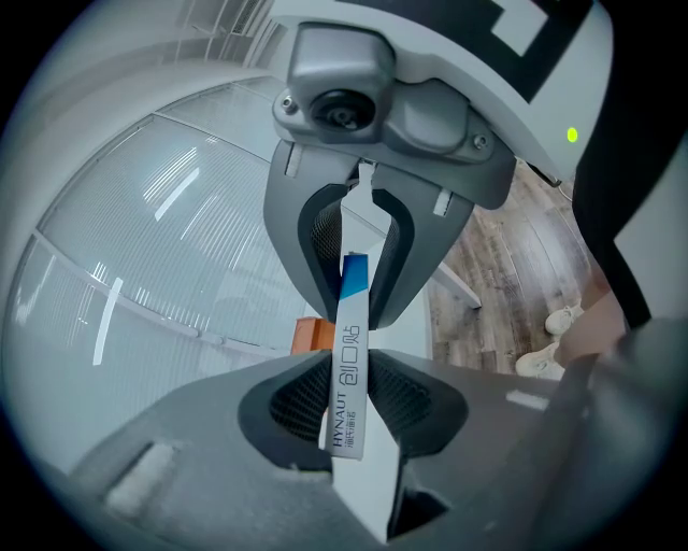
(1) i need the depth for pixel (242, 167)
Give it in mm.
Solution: 812 mm
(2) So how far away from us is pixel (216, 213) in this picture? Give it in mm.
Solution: 659 mm
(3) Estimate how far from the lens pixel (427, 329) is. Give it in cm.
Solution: 27.2 cm
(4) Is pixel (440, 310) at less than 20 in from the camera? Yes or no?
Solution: no
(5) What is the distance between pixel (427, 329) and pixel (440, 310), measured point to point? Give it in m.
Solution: 0.835 m
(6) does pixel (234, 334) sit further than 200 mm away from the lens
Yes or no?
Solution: yes
